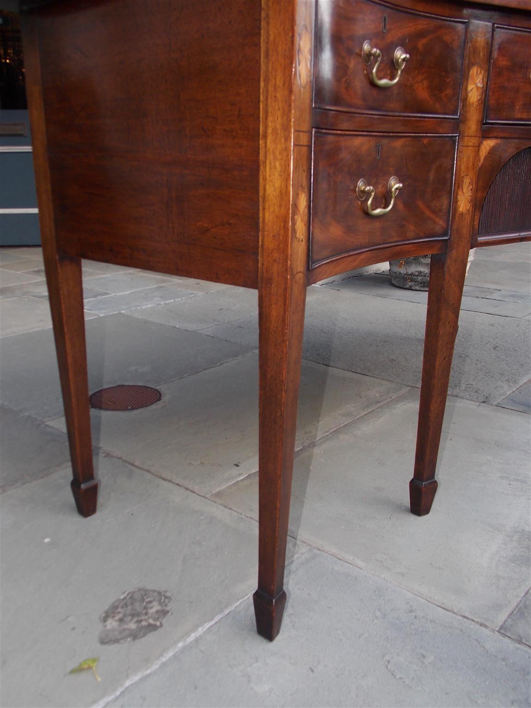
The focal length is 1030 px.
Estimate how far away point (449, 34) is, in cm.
182.5
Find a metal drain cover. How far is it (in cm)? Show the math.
Pixel: (125, 397)
Edge pixels: (90, 400), (161, 394)
Span in the image = sqrt((161 - 90)**2 + (400 - 394)**2) = 71 px
Physical span ~ 19.3 cm
Depth = focal length * physical span / span in the image = 1030 * 19.3 / 71 = 280.0 cm
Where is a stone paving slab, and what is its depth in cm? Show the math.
Pixel: (228, 422)
Edge pixels: (53, 425), (404, 388)
Span in the image = sqrt((404 - 53)**2 + (425 - 388)**2) = 353 px
Physical span ~ 89.5 cm
Depth = focal length * physical span / span in the image = 1030 * 89.5 / 353 = 261.1 cm
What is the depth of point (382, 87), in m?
1.738
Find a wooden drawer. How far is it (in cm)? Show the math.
Pixel: (377, 171)
Edge pixels: (312, 211), (452, 167)
Span in the image = sqrt((452 - 312)**2 + (211 - 167)**2) = 147 px
Physical span ~ 25.5 cm
Depth = focal length * physical span / span in the image = 1030 * 25.5 / 147 = 178.7 cm
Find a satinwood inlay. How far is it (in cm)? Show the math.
Pixel: (304, 56)
Edge pixels: (303, 88), (304, 26)
Span in the image = sqrt((304 - 303)**2 + (88 - 26)**2) = 62 px
Physical span ~ 9.6 cm
Depth = focal length * physical span / span in the image = 1030 * 9.6 / 62 = 159.5 cm
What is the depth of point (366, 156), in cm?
174.8
